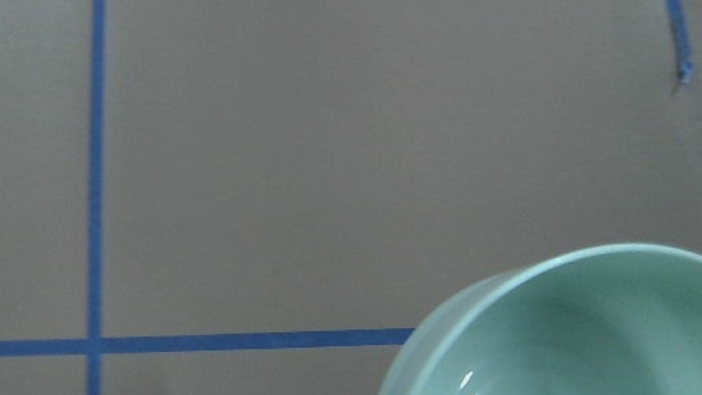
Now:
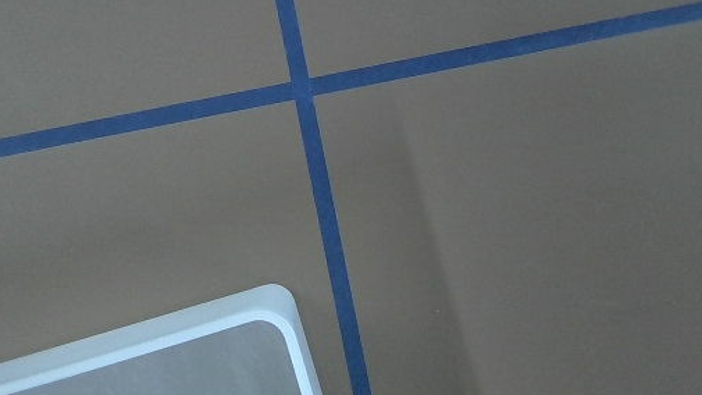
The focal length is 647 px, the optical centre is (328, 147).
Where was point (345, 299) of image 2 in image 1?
out of view
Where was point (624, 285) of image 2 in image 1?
out of view
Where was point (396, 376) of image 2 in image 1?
out of view
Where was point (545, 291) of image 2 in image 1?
out of view
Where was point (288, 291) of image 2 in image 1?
out of view
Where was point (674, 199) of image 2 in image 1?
out of view
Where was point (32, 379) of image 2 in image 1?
out of view
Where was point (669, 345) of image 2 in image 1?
out of view
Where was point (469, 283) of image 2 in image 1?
out of view
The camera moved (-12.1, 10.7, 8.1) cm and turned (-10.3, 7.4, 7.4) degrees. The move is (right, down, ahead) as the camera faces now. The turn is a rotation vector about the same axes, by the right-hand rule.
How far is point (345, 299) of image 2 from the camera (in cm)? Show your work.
Match in image 1: out of view, so can't triangulate
Depth ≈ 35.1 cm
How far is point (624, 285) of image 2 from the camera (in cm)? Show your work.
Match in image 1: out of view, so can't triangulate
Depth ≈ 34.9 cm
